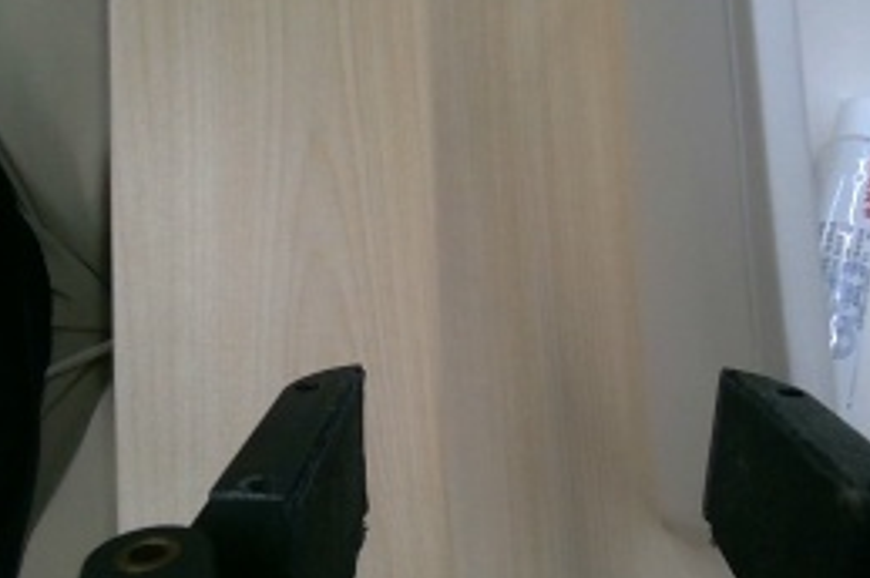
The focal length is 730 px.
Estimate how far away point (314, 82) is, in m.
0.250
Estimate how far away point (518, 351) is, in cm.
24.4
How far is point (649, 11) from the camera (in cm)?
24.1
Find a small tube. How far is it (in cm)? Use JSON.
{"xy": [851, 230], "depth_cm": 25.2}
